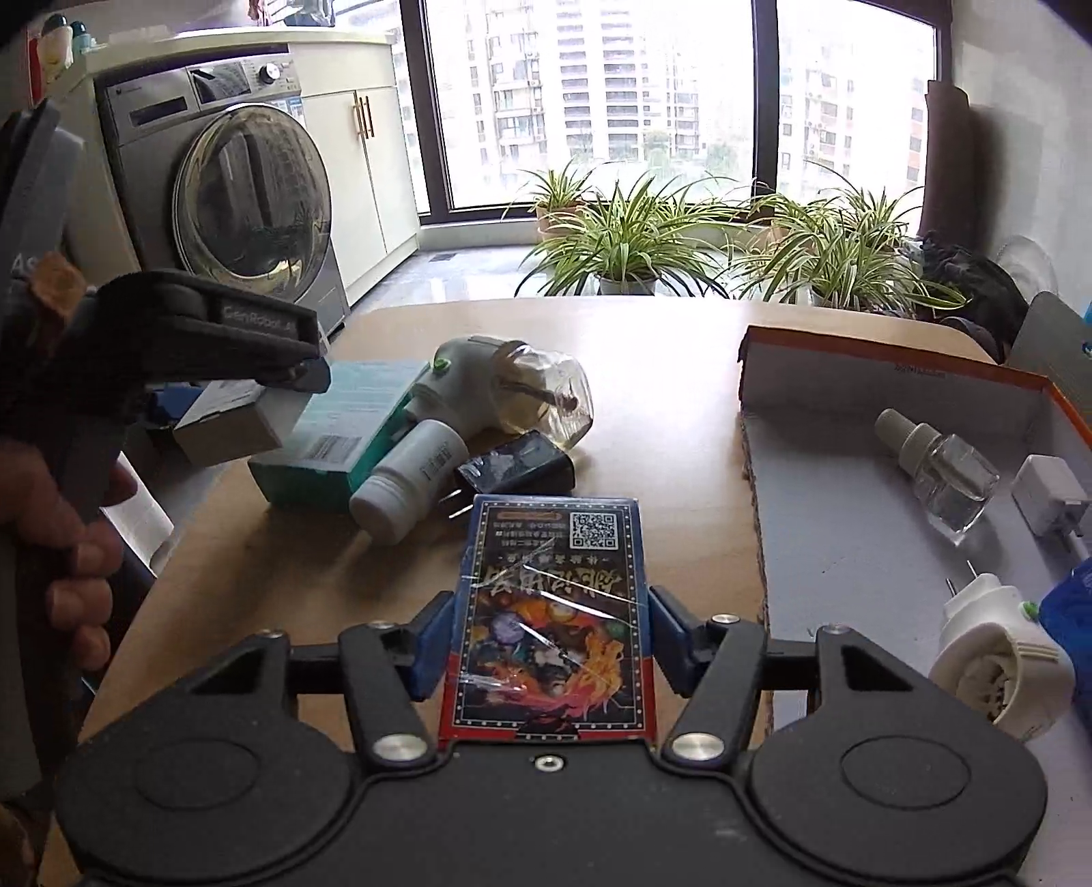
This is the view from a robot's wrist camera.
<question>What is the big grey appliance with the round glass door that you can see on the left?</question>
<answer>A washing machine</answer>
<question>Wider than 57 mm? I mean the white bottle located at x=410, y=478. True or false?</question>
<answer>false</answer>
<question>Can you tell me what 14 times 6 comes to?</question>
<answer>14 times 6 comes to 84.</answer>
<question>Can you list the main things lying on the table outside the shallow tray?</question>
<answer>Teal box, white bottle, black charger, plug-in device with a clear bottle, colourful card pack</answer>
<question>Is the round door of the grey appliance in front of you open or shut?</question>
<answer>The round door is shut.</answer>
